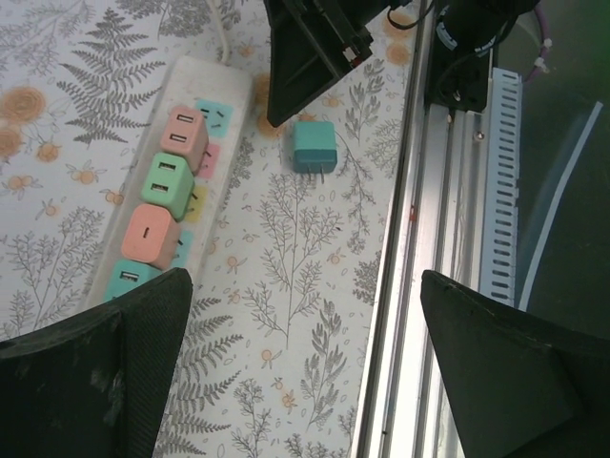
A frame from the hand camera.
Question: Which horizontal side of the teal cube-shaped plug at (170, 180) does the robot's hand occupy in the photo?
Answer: Right.

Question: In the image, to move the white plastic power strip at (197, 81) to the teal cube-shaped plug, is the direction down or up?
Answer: Down.

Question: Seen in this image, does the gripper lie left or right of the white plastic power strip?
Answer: Right.

